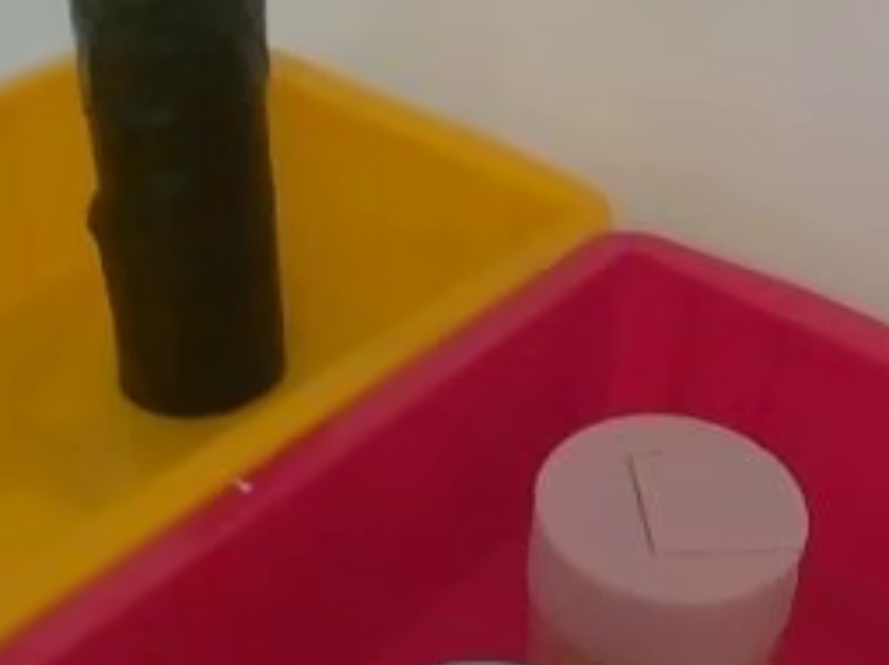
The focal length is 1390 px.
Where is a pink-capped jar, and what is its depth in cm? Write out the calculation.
Location: (666, 523)
Endpoints: (530, 581), (767, 657)
Size in the image = sqrt((767 - 530)^2 + (657 - 581)^2) = 249 px
Physical size: about 4.5 cm
Distance = focal length * physical size / size in the image = 1390 * 4.5 / 249 = 25.1 cm
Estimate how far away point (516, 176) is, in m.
0.37
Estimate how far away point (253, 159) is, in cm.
35.4
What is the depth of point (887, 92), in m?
0.40
